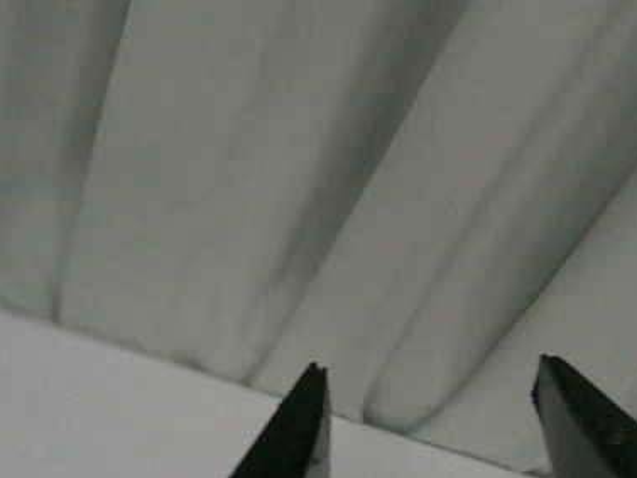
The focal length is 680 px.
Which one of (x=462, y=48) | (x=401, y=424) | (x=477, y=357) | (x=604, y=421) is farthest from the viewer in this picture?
(x=401, y=424)

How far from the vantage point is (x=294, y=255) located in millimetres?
413

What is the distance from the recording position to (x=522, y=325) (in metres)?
0.400

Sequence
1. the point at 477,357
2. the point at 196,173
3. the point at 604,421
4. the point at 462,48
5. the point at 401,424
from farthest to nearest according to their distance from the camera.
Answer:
the point at 401,424 → the point at 477,357 → the point at 196,173 → the point at 462,48 → the point at 604,421

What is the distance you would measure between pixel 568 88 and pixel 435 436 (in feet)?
0.961

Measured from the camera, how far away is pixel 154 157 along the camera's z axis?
0.380m

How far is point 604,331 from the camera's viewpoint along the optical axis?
0.377 meters

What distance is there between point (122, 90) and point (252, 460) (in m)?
0.312

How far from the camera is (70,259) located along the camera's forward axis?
0.442m

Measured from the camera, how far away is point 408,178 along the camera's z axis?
34.2cm

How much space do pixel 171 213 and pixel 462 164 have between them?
0.578ft

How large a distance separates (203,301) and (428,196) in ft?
0.568

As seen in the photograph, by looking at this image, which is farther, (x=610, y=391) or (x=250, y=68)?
(x=610, y=391)

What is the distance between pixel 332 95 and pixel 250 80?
0.134ft

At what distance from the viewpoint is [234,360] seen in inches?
18.28

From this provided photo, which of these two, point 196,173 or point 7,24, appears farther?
point 196,173

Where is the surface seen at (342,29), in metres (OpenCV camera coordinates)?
(0.011, -0.097, 0.309)

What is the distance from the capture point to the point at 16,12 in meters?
0.333

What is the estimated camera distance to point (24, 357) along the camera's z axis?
404 mm

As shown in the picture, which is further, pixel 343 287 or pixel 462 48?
pixel 343 287

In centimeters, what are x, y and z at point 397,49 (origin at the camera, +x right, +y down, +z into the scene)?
(3.8, -9.0, 31.5)

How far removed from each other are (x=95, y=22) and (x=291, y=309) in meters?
0.208

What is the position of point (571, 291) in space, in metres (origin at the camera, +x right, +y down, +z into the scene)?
(0.141, 0.029, 0.369)
